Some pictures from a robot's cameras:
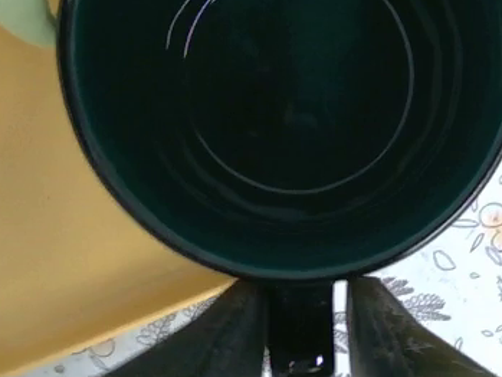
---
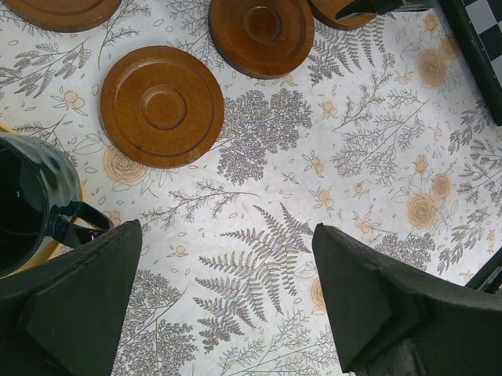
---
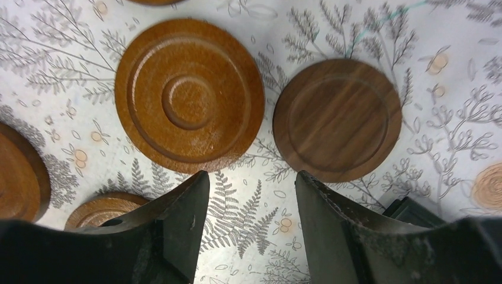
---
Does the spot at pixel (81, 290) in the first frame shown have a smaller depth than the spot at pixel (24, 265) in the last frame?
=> No.
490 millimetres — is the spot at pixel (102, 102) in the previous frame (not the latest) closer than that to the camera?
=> Yes.
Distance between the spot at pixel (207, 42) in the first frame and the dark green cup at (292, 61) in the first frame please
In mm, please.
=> 19 millimetres.
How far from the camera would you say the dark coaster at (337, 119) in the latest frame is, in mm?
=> 181 millimetres.
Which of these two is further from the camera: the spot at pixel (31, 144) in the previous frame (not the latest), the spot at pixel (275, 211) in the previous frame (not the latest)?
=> The spot at pixel (275, 211) in the previous frame (not the latest).
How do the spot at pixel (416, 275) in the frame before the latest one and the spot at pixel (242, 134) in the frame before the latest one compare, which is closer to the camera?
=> The spot at pixel (416, 275) in the frame before the latest one.
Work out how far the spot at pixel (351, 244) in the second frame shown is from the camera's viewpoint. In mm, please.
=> 115 millimetres.
